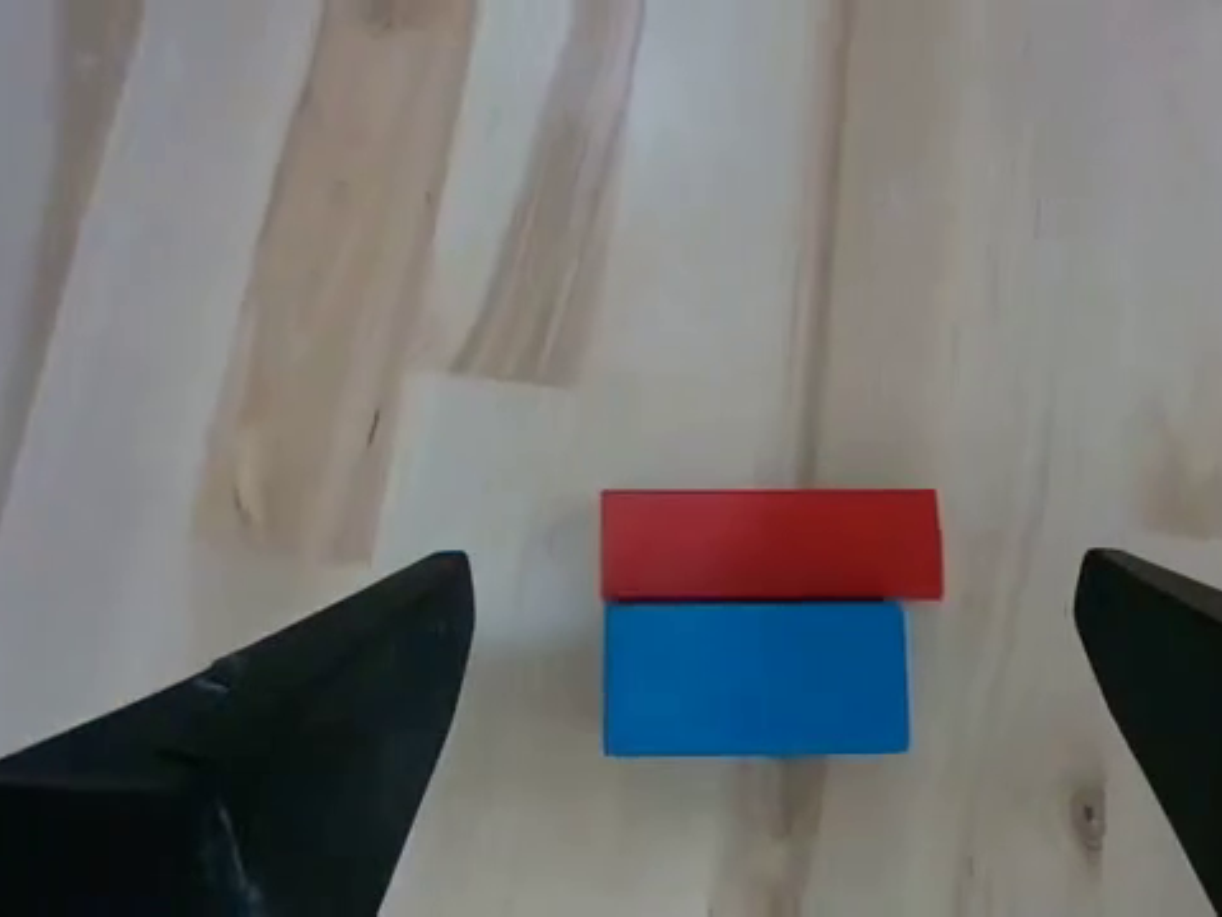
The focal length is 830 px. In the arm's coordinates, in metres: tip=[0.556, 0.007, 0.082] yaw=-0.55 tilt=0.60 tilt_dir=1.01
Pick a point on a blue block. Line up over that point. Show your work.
Blue block: at (754, 676)
Going straight down, the gripper lands at: (768, 613)
Offset right in the picture ≈ -0.002 m
Offset up in the picture ≈ -0.012 m
Picture right, in the arm's axes = (cos(yaw), sin(yaw)) = (cos(-0.55), sin(-0.55)) = (0.853, -0.523)
Picture up, in the arm's axes = (-sin(yaw), cos(yaw)) = (0.523, 0.853)
Move = offset right * picture right + offset up * picture up = -0.002 * (0.853, -0.523) + (-0.012) * (0.523, 0.853) = (-0.008, -0.009) m
Goal = tip + move = (0.556, 0.007) + (-0.008, -0.009) = (0.548, -0.002) m
Length of the move = sqrt((-0.008)^2 + (-0.009)^2) = 0.012 m
Lined up before moving (within 0.02 m)? 0.012 < 0.02, so yes
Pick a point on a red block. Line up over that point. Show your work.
Red block: at (772, 541)
Going straight down, the gripper lands at: (768, 613)
Offset right in the picture ≈ 0.002 m
Offset up in the picture ≈ 0.015 m
Picture right, in the arm's axes = (cos(yaw), sin(yaw)) = (cos(-0.55), sin(-0.55)) = (0.853, -0.523)
Picture up, in the arm's axes = (-sin(yaw), cos(yaw)) = (0.523, 0.853)
Move = offset right * picture right + offset up * picture up = 0.002 * (0.853, -0.523) + 0.015 * (0.523, 0.853) = (0.010, 0.012) m
Goal = tip + move = (0.556, 0.007) + (0.010, 0.012) = (0.566, 0.019) m
Length of the move = sqrt(0.010^2 + 0.012^2) = 0.016 m
Lined up before moving (within 0.02 m)? 0.016 < 0.02, so yes
